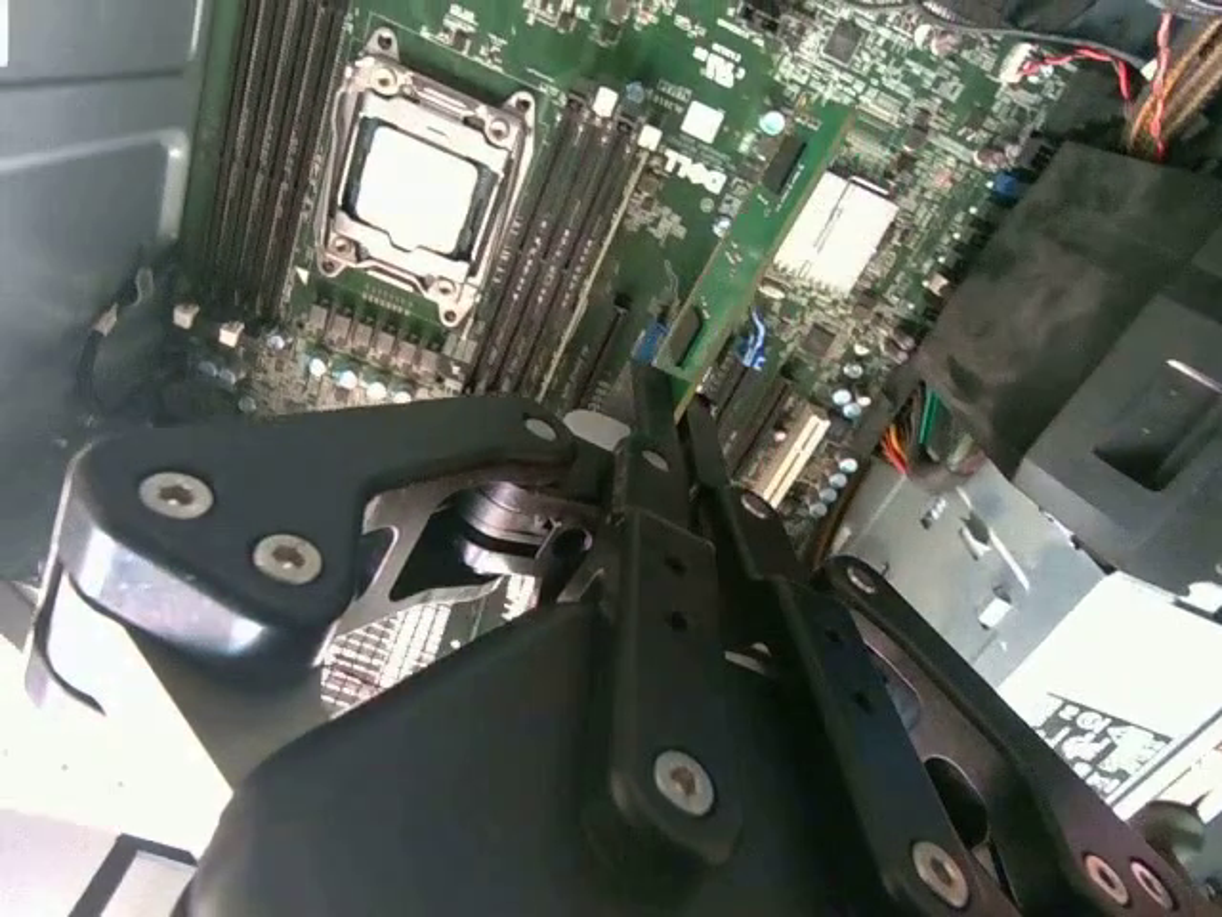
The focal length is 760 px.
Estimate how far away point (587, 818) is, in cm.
6.6
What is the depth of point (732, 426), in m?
0.358
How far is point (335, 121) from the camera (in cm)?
29.7
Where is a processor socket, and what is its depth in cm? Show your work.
Pixel: (430, 161)
Endpoints: (374, 277), (452, 89)
Apparent size = √((452 − 374)² + (277 − 89)²) = 204 px
True size ≈ 8.3 cm
Depth = focal length × true size / apparent size = 760 × 8.3 / 204 = 30.9 cm
